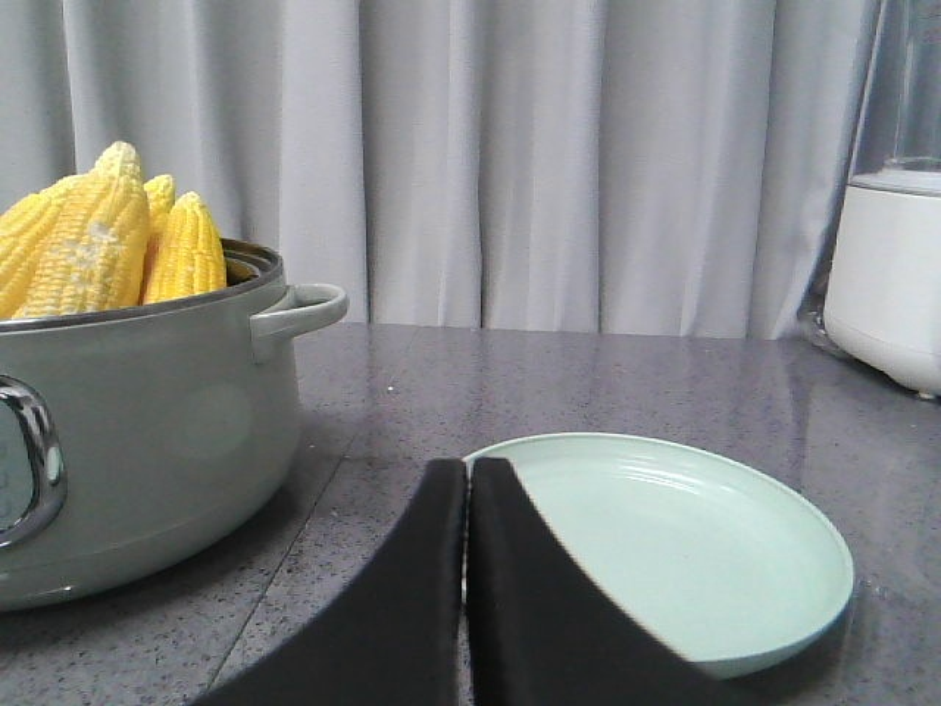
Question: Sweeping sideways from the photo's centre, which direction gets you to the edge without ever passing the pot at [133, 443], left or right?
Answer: Right.

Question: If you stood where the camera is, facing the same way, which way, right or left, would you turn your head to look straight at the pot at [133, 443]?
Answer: Left.

